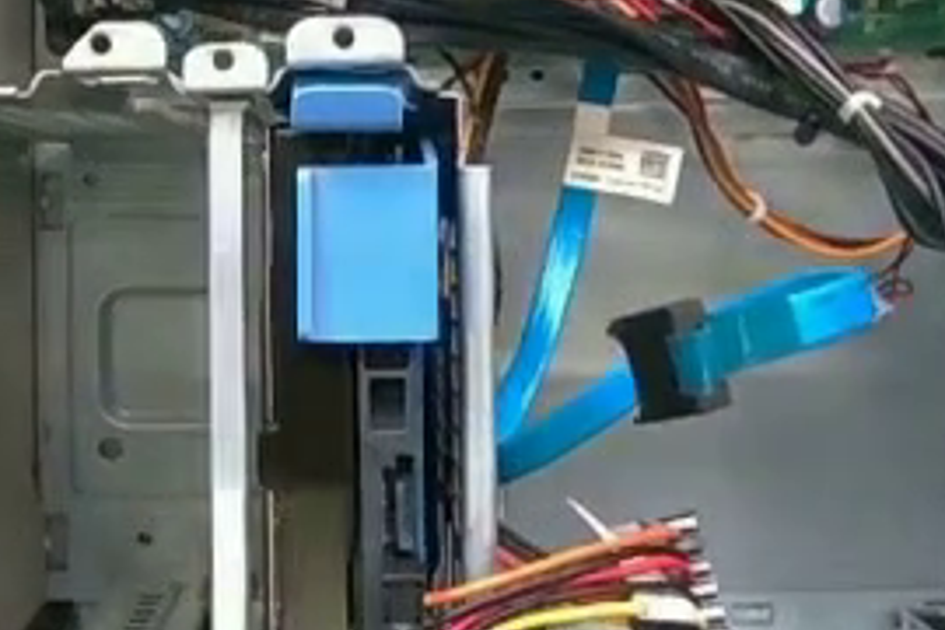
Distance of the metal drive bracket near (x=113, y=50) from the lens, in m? 0.205
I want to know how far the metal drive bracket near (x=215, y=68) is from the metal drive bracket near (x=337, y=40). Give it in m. 0.019
